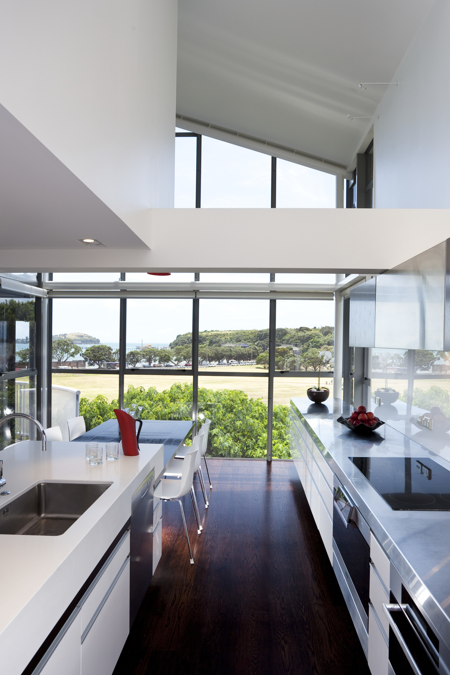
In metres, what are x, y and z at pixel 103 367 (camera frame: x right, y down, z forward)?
(-1.70, 0.42, 5.88)

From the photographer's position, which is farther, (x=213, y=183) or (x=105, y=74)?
(x=213, y=183)

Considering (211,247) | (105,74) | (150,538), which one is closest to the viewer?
(105,74)

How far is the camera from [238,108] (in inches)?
202

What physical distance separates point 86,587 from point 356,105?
15.7 ft

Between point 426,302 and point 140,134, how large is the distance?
2.04 meters

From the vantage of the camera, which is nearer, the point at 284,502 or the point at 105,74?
the point at 105,74

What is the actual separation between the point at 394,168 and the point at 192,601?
12.5ft

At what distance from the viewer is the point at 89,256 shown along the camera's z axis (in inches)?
131

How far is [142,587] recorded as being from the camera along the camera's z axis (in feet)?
7.90

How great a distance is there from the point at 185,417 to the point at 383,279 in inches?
142

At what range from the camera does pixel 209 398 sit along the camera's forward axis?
5772 millimetres

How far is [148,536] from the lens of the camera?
253 cm

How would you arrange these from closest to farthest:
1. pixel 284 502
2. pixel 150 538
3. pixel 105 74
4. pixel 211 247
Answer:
pixel 105 74
pixel 150 538
pixel 211 247
pixel 284 502

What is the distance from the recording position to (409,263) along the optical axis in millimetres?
2457

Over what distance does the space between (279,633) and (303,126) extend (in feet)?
16.4

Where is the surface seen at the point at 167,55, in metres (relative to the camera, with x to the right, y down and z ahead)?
(-0.46, -2.25, 3.45)

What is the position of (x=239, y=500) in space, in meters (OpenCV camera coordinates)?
(0.15, 1.71, 4.32)

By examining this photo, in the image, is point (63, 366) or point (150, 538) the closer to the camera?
point (150, 538)

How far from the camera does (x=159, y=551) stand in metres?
2.88

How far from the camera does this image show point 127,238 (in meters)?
2.89

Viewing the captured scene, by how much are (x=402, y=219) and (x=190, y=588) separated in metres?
3.00

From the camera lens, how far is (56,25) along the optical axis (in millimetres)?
1521
